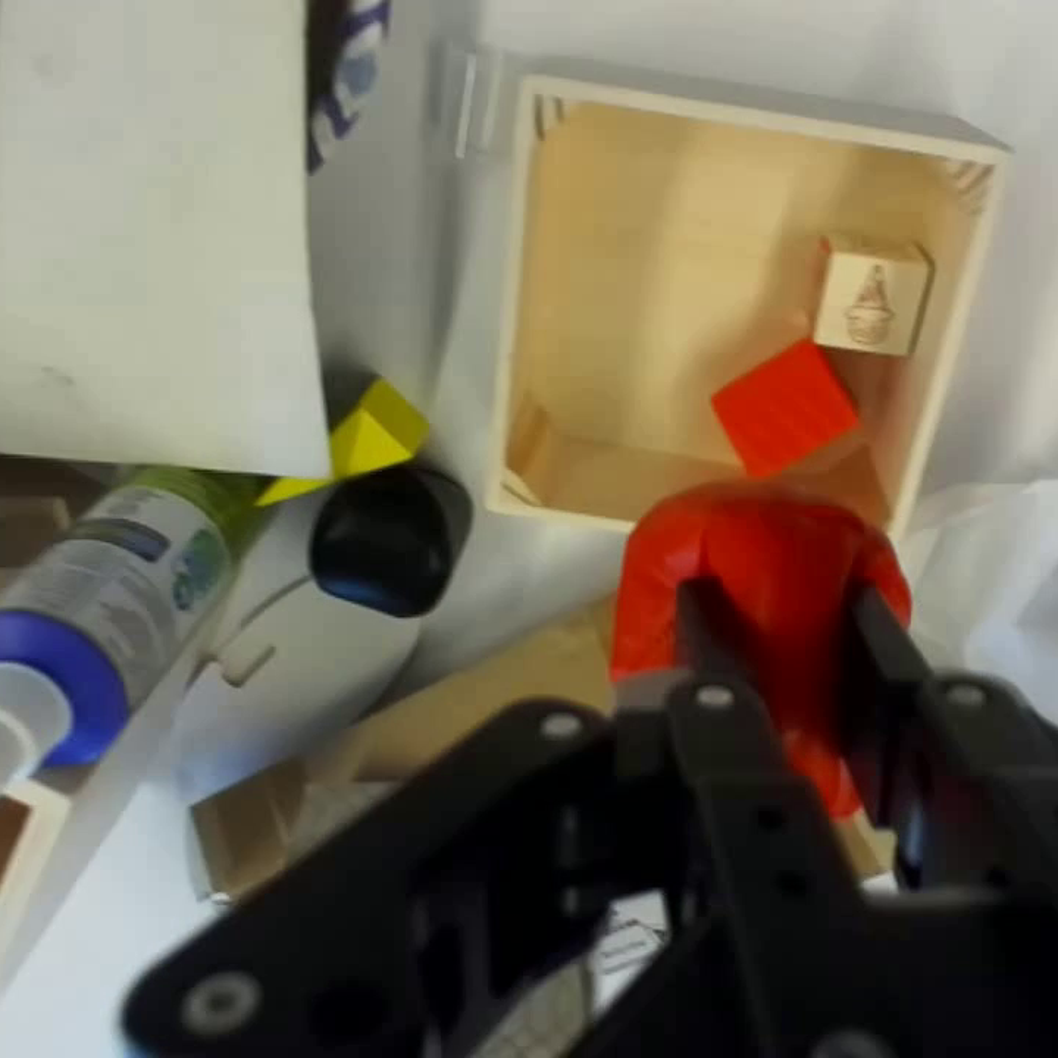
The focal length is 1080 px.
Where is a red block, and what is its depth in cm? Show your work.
Position in the image: (782, 406)
Opposite edges: (731, 441), (838, 378)
Size in pixels = sqrt((838 - 731)^2 + (441 - 378)^2) = 124 px
True size: about 4.0 cm
Distance = focal length * true size / size in pixels = 1080 * 4.0 / 124 = 34.8 cm
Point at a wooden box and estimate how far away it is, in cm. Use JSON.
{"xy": [691, 178], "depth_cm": 35.0}
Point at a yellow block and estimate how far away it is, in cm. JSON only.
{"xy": [376, 438], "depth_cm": 37.0}
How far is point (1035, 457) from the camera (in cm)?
38.5
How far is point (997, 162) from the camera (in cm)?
28.6
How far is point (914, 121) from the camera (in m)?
0.31
